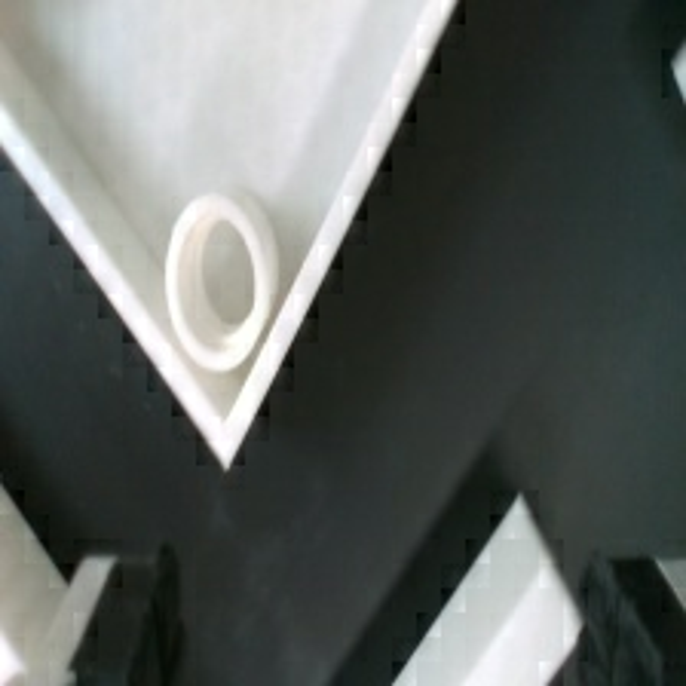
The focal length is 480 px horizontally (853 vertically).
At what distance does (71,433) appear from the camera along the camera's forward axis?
0.19 meters

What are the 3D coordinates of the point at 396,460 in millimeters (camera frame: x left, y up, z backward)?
(-19, -28, -192)

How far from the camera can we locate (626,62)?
0.574ft

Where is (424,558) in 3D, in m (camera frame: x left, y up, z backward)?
(-0.031, -0.051, -0.197)

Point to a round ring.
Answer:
(215, 277)

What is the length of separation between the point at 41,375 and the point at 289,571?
0.349 ft

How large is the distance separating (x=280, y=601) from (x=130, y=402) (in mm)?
75

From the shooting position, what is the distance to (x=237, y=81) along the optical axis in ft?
0.58

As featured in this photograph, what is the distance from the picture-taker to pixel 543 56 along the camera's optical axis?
0.574ft

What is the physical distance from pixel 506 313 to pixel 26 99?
181mm

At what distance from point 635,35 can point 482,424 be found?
9.6 cm

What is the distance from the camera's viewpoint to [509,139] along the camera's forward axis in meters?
0.18

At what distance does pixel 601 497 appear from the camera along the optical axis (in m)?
0.19

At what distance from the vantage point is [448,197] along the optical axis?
0.18 meters

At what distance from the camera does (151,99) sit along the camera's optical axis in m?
0.18
